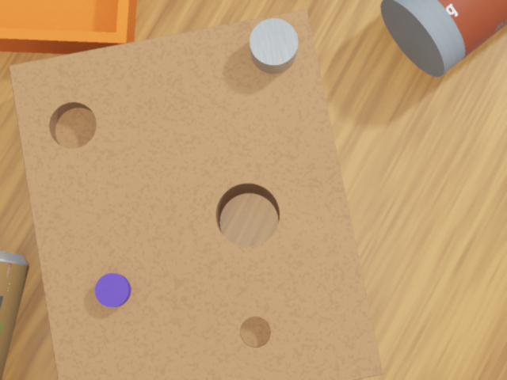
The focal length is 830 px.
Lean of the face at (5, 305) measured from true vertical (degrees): 21°
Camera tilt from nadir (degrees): 8°
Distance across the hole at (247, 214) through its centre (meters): 0.03 metres
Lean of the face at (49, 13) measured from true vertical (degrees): 90°
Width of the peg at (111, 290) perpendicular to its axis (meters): 0.02 metres
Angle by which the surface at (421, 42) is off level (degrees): 90°
